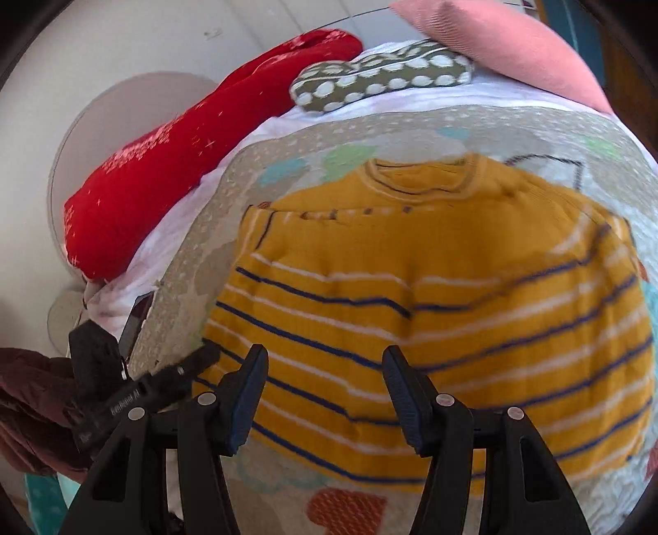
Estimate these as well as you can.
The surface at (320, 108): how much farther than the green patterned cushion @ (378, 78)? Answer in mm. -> 71
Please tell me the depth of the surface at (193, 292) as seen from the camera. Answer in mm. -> 339
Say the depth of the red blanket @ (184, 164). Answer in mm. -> 539
